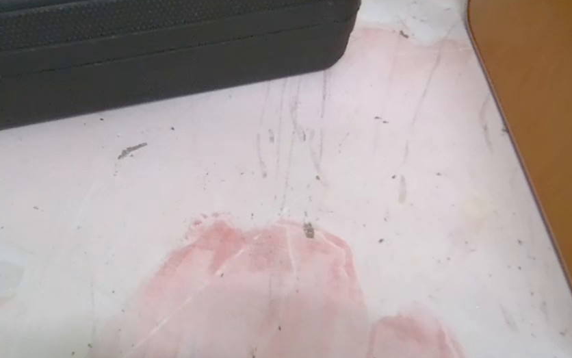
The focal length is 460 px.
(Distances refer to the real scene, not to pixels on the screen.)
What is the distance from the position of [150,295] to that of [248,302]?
0.115 feet

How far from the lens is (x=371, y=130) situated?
0.21 meters

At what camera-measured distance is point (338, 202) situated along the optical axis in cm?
18.8

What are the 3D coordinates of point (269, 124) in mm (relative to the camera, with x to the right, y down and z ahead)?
(-9, -23, 209)

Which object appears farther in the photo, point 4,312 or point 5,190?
point 5,190

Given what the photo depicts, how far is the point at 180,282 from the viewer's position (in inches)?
6.42

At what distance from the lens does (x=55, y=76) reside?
0.18 m

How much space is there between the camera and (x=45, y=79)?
0.18 m

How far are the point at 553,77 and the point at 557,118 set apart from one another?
15mm

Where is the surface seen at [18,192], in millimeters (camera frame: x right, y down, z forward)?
(-110, 5, 177)

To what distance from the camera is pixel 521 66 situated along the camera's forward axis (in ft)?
0.67

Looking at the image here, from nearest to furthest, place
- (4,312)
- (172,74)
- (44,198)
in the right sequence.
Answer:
(4,312)
(44,198)
(172,74)

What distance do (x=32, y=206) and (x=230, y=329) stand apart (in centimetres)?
9.2

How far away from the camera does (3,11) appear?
0.15 m

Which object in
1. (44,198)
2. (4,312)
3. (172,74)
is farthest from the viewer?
(172,74)

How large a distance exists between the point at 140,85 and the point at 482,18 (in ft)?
0.56

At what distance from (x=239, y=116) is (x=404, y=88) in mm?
80

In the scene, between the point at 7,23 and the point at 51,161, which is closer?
the point at 7,23

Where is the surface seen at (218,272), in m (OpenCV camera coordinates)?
(-0.026, 0.032, 0.167)

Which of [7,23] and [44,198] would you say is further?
[44,198]

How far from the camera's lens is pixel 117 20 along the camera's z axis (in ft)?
0.55

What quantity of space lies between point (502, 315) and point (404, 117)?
0.09 metres

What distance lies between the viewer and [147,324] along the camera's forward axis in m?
0.15
